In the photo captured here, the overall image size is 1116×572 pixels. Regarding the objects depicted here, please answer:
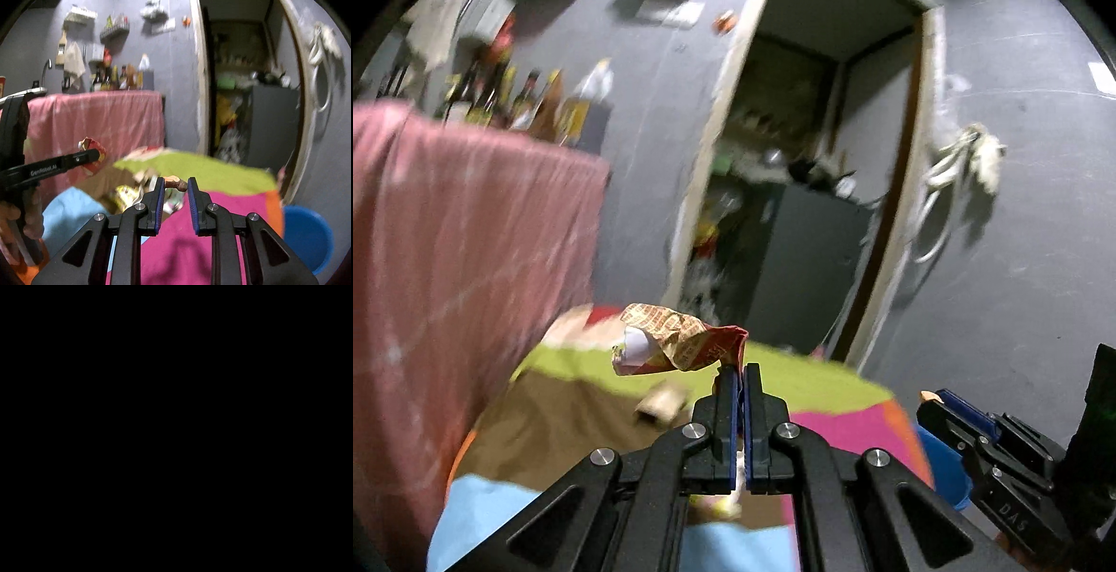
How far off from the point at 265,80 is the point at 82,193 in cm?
148.5

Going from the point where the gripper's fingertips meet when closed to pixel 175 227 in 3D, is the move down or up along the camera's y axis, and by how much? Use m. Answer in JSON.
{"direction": "down", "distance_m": 0.093}

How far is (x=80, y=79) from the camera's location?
2.230 feet

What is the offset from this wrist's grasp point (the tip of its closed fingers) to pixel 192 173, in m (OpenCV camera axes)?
(0.046, 0.035, 0.212)

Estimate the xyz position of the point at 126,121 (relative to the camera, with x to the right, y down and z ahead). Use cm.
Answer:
(-18.9, -9.8, 50.4)

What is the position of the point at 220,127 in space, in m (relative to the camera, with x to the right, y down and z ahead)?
(0.592, -0.243, 1.643)

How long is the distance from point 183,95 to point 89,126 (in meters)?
0.571

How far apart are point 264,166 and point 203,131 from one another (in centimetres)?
72.1

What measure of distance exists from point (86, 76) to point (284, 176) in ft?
5.495

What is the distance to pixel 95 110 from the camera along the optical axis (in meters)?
0.367

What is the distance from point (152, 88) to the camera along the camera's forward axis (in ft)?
2.246

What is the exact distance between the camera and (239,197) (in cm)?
23.2

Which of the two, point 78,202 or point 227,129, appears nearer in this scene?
point 78,202

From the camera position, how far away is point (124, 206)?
0.669 feet

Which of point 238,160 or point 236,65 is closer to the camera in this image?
point 238,160

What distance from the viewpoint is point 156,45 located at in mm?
700

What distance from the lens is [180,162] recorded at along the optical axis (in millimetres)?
400

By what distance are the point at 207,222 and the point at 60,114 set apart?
0.388 m

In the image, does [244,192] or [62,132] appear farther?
[62,132]

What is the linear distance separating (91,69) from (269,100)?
1.399m

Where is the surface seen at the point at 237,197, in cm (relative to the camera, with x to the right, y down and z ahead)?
(12.6, 10.3, 23.2)

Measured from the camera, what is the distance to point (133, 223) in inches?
2.35

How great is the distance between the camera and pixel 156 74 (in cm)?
77.3

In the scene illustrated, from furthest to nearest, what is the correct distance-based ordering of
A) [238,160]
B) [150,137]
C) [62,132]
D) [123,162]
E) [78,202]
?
[238,160] > [150,137] > [123,162] > [62,132] > [78,202]

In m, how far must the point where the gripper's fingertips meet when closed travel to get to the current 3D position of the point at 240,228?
0.080

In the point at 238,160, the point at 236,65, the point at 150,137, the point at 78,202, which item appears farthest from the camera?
the point at 236,65

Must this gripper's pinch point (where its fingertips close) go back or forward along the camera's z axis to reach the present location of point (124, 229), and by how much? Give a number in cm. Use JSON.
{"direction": "back", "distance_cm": 7.6}
